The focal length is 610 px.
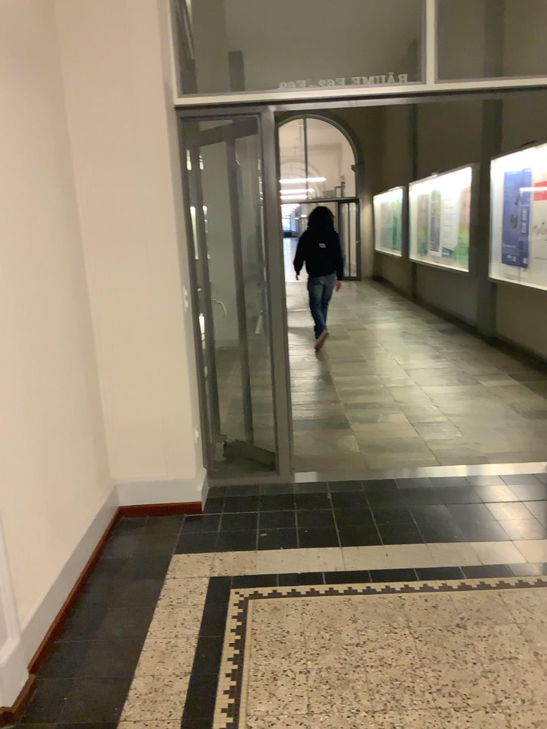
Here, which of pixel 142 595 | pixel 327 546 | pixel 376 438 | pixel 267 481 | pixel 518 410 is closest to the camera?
pixel 142 595

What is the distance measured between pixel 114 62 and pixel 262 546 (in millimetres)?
2423

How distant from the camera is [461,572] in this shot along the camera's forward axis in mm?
2621

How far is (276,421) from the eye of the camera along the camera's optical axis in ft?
11.8

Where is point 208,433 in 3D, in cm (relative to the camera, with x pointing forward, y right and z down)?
(364, -39, 46)

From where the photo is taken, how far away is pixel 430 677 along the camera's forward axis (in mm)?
2029

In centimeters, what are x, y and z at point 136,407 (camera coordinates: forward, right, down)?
(325, -73, 27)

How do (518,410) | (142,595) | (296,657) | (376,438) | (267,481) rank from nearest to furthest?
(296,657) < (142,595) < (267,481) < (376,438) < (518,410)

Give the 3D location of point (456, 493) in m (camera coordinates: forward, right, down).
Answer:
(3.38, 1.02, 0.76)

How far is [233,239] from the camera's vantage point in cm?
336

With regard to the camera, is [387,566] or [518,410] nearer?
[387,566]

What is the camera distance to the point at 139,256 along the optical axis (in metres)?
3.07

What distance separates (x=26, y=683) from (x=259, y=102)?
278cm

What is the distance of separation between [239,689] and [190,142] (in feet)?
8.52

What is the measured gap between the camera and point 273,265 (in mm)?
3369

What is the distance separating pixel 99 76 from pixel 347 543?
253 cm

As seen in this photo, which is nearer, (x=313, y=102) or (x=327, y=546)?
(x=327, y=546)

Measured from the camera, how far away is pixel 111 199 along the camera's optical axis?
9.90 feet

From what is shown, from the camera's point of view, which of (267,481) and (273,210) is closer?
(273,210)

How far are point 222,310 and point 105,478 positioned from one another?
112 cm

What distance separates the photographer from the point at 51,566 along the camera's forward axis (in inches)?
95.7

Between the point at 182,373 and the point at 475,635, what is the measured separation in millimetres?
1852

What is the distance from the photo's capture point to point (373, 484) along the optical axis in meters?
3.55
